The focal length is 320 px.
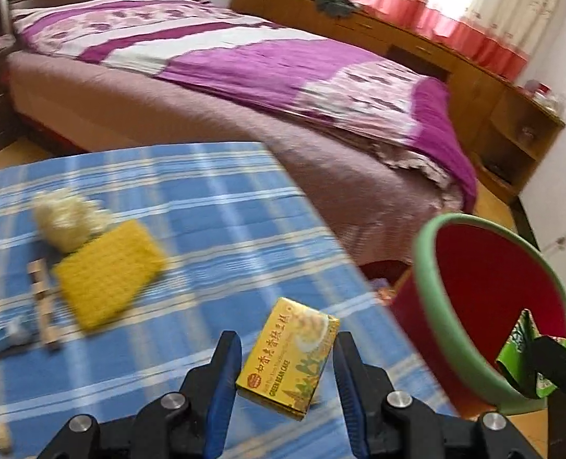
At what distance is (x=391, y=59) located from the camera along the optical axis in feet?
8.359

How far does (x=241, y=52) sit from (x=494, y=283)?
109.9 cm

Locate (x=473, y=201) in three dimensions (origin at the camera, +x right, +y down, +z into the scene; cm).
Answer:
(44.4, -7.3, 65.5)

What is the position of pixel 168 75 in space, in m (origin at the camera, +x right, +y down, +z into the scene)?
(-0.330, -0.454, 0.814)

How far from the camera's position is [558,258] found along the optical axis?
1213 millimetres

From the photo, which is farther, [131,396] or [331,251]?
[331,251]

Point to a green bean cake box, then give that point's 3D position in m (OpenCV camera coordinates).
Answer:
[289,362], at (0.002, 0.047, 0.107)

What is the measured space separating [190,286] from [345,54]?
163.3cm

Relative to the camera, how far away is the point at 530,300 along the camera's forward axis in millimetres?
342

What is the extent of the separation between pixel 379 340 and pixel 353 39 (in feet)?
9.933

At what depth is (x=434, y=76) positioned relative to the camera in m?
2.453

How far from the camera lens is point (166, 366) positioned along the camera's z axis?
18.2 cm

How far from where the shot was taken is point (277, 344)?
111mm

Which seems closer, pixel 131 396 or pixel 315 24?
pixel 131 396

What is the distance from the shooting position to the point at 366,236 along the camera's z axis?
72.3 centimetres

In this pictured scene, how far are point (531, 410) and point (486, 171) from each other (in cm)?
239.9

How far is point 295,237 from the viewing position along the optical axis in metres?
0.304

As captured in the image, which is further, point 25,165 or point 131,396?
point 25,165
